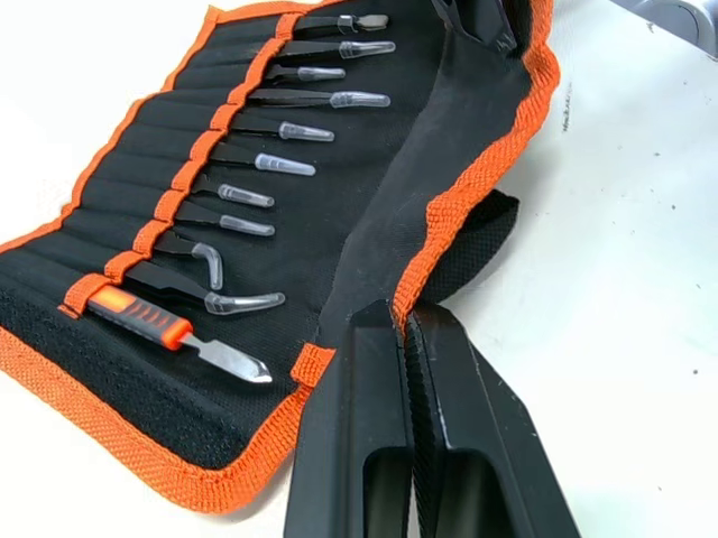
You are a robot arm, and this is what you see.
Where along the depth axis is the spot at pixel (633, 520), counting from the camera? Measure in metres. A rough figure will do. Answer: 0.09 m
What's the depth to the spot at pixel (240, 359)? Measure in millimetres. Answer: 123 mm
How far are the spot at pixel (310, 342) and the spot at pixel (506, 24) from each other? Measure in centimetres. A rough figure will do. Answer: 11 cm
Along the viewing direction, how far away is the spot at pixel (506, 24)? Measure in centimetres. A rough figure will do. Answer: 13 cm
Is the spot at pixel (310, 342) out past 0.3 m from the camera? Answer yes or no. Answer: no
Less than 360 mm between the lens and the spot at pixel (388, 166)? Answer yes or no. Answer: yes
